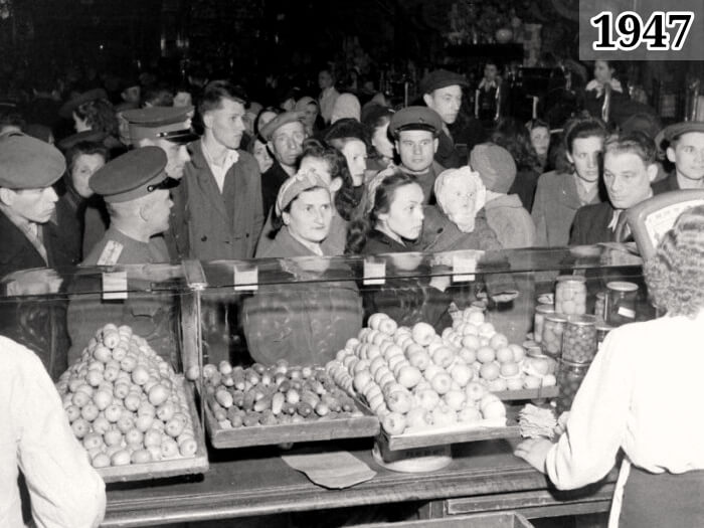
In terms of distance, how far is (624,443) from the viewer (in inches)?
95.8

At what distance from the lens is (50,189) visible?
3.75m

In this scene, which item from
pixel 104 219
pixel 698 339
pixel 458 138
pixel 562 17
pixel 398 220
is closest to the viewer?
pixel 698 339

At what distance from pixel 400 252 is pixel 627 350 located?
1343 mm

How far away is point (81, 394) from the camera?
9.48 feet

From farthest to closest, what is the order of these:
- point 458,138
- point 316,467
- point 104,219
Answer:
point 458,138 > point 104,219 > point 316,467

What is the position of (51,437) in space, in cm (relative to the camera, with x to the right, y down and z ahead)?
(-75, 43, 214)

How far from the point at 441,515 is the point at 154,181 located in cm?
177

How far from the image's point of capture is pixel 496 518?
274cm

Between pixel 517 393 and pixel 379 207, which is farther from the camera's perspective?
pixel 379 207

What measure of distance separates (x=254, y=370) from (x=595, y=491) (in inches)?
50.6

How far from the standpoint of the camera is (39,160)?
12.3 feet

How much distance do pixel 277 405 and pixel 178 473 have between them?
390 millimetres

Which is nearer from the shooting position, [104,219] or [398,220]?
[398,220]

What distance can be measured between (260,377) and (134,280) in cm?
58

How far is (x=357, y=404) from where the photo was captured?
293cm

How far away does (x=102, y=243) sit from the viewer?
3.51 m

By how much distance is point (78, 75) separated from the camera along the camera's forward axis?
44.0 ft

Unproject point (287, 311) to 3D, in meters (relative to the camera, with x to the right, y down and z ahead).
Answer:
(-0.25, 0.18, 3.33)

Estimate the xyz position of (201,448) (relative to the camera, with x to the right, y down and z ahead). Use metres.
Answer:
(-0.48, 0.59, 2.76)

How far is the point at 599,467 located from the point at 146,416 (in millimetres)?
1438

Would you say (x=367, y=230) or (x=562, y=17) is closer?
(x=367, y=230)

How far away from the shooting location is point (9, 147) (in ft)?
12.6
